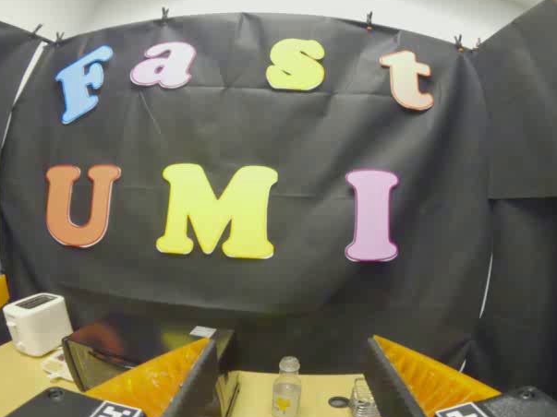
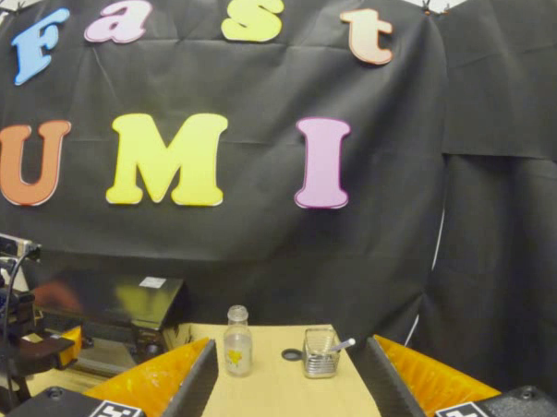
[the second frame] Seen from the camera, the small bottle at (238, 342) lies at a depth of 0.547 m.
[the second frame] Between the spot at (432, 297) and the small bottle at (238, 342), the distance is 0.703 m.
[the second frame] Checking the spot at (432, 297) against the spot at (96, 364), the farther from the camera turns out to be the spot at (432, 297).
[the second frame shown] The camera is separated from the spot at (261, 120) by 0.852 m.
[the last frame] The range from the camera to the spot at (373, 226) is 0.914 m.
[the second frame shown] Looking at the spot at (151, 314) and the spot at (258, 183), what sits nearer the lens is the spot at (151, 314).
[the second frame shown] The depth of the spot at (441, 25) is 0.804 m.
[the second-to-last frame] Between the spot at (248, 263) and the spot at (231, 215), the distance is 0.170 m.
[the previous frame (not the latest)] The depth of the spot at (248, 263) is 0.863 m.
